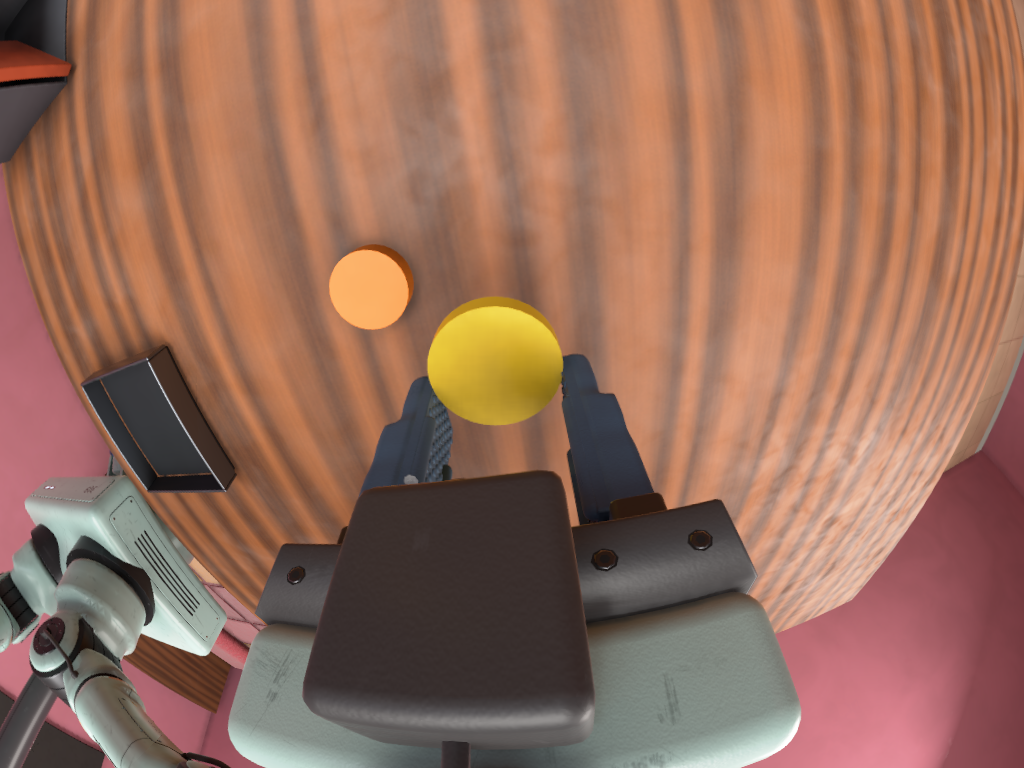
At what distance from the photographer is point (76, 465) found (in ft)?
3.16

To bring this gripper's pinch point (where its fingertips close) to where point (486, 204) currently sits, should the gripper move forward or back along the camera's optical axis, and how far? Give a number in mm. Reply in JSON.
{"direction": "forward", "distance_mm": 30}

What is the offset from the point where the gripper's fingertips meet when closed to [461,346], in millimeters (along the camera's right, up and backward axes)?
(-14, 17, 23)

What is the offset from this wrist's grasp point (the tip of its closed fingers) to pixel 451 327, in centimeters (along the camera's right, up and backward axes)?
(-1.7, 2.3, 2.6)

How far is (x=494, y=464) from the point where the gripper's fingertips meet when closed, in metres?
0.13

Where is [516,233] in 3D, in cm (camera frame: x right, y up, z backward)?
(0.2, 7.7, -19.7)

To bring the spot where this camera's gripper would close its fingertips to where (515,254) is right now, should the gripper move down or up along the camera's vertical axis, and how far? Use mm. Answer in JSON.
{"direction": "up", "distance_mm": 72}

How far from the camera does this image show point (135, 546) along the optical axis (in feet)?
1.10

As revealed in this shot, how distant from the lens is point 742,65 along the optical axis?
0.14 meters

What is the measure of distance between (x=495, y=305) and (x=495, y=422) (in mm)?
47

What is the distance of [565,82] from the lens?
155 mm

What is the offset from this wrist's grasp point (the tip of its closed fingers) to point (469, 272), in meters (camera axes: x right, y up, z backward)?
(-0.019, 0.064, -0.049)

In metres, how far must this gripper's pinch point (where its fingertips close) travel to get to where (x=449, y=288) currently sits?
0.08

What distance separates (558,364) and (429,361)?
45mm

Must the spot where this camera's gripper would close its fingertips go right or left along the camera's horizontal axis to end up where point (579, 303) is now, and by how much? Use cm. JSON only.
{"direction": "right", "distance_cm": 4.1}

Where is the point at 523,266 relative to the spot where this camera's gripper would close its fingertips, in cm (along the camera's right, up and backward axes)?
(1.0, 6.7, -4.8)

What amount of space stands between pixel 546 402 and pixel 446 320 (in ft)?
0.15

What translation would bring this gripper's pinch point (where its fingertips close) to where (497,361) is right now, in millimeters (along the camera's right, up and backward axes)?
(-2, 12, 19)

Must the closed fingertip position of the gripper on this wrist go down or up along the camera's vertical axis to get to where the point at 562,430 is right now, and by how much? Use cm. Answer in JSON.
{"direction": "down", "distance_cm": 2.6}

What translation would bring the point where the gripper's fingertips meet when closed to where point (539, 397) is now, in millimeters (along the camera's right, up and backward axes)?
(14, 0, 11)
